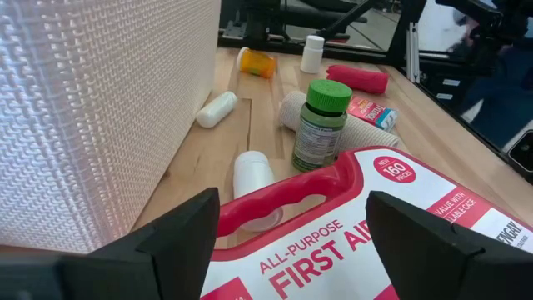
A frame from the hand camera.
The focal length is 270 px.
Input: After exchanging the positions of the green-capped bottle at (322, 116) and the red-and-white first-aid pouch, would the camera see the red-and-white first-aid pouch as the nearer of the two?
Output: No
Input: If y counts upward from the bottom of the image, does min(y of the red-and-white first-aid pouch, y of the green-capped bottle at (322, 116)) equal the y of the red-and-white first-aid pouch?
Output: Yes
